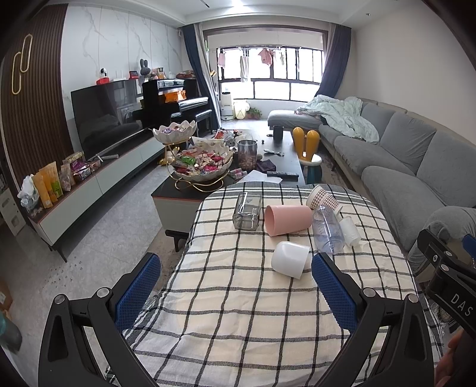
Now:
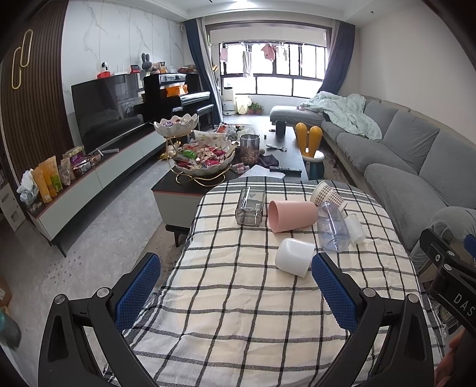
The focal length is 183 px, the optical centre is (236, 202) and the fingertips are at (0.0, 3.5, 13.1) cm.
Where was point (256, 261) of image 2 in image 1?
[253, 264]
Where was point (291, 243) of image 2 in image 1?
[287, 246]
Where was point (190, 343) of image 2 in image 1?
[189, 343]
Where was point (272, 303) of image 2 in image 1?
[269, 304]
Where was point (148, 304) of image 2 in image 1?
[149, 306]
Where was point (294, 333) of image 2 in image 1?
[290, 333]
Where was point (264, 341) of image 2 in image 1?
[262, 340]
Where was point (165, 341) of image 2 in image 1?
[166, 341]
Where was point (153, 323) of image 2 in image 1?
[154, 324]
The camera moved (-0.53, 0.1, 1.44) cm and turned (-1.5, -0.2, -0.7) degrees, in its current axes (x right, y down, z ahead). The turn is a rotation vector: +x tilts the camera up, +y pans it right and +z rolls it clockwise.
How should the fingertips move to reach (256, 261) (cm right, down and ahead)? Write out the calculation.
Match in image 1: (253, 264)
Lens distortion: small
With the camera's turn undone = (253, 264) rotated by (1.5, 0.2, 0.7) degrees = (253, 259)
Shift in x = 253 - 256 = -3 px, too small to triangulate
Estimated depth ~ 36.0 cm
Right of the camera ~ 4.2 cm
Down from the camera ~ 12.0 cm
From the fingertips = (right, down, depth) - fingertips = (4.2, 12.0, 36.0) - (0.0, 3.5, 13.1) = (4.2, 8.5, 22.9) cm
Between the fingers? no
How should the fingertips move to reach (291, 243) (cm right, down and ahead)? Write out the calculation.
Match in image 1: (287, 246)
Lens distortion: small
With the camera's turn undone = (287, 246) rotated by (1.5, 0.2, 0.7) degrees = (287, 242)
Shift in x = 287 - 291 = -4 px, too small to triangulate
Estimated depth ~ 31.5 cm
Right of the camera ~ 10.1 cm
Down from the camera ~ 7.3 cm
From the fingertips = (right, down, depth) - fingertips = (10.1, 7.3, 31.5) - (0.0, 3.5, 13.1) = (10.1, 3.8, 18.4) cm
Between the fingers? no
